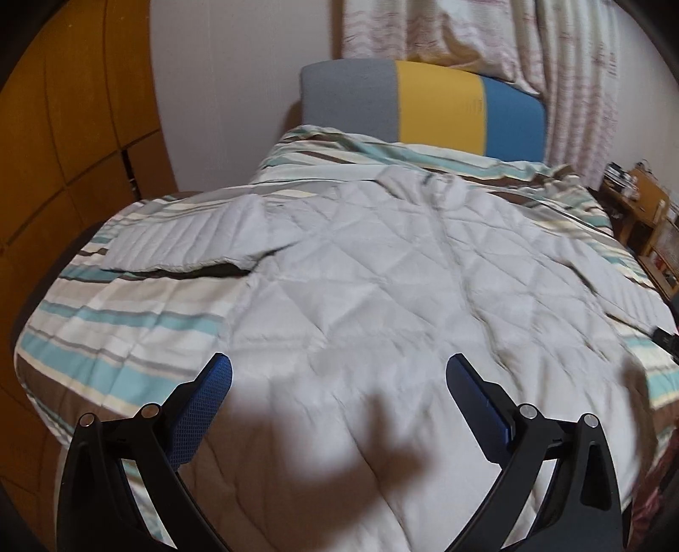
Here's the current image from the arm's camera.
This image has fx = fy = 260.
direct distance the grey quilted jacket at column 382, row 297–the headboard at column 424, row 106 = 95 cm
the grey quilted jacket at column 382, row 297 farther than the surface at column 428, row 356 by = 6 cm
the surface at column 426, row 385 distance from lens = 17 cm
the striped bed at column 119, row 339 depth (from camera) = 26 cm
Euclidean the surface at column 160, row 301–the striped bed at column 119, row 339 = 8 cm
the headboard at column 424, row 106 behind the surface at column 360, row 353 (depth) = 62 cm
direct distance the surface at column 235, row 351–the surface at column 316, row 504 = 14 cm
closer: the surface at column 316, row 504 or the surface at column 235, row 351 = the surface at column 316, row 504
